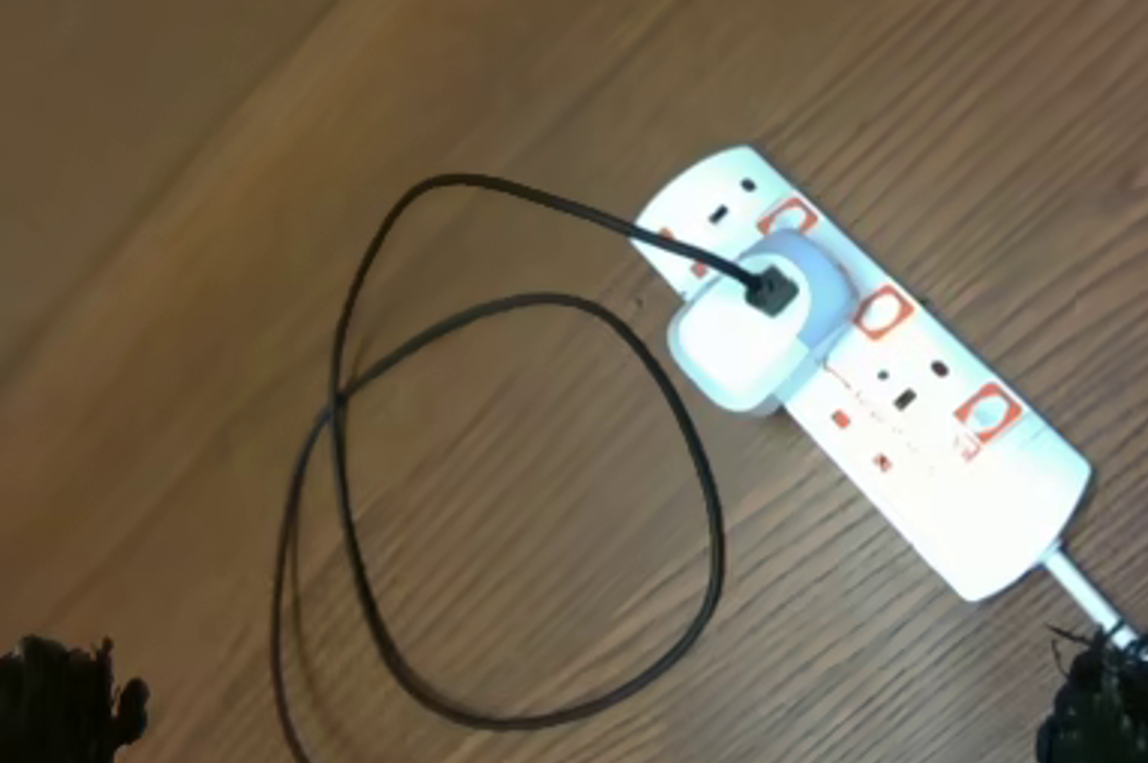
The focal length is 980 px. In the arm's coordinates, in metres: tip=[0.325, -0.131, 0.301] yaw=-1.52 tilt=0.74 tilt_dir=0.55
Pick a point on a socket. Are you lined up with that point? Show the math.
Socket: pixel (897, 389)
Going straight down, the gripper lands at: (912, 580)
Gap right in the picture ≈ 0.001 m
Gap up in the picture ≈ 0.071 m
Picture right, in the arm's axes = (cos(yaw), sin(yaw)) = (cos(-1.52), sin(-1.52)) = (0.051, -0.999)
Picture up, in the arm's axes = (-sin(yaw), cos(yaw)) = (0.999, 0.051)
Move = gap right * picture right + gap up * picture up = 0.001 * (0.051, -0.999) + 0.071 * (0.999, 0.051) = (0.071, 0.003) m
New position = tip + move = (0.325, -0.131) + (0.071, 0.003) = (0.396, -0.128) m
Distance to move = sqrt(0.071^2 + 0.003^2) = 0.071 m
Lined up (within 0.02 m)? 0.071 >= 0.02, so no
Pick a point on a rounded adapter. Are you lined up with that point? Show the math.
Rounded adapter: pixel (752, 328)
Going straight down, the gripper lands at: (912, 580)
Gap right in the picture ≈ -0.046 m
Gap up in the picture ≈ 0.091 m
Picture right, in the arm's axes = (cos(yaw), sin(yaw)) = (cos(-1.52), sin(-1.52)) = (0.051, -0.999)
Picture up, in the arm's axes = (-sin(yaw), cos(yaw)) = (0.999, 0.051)
Move = gap right * picture right + gap up * picture up = -0.046 * (0.051, -0.999) + 0.091 * (0.999, 0.051) = (0.089, 0.051) m
New position = tip + move = (0.325, -0.131) + (0.089, 0.051) = (0.414, -0.080) m
Distance to move = sqrt(0.089^2 + 0.051^2) = 0.103 m
Lined up (within 0.02 m)? 0.103 >= 0.02, so no
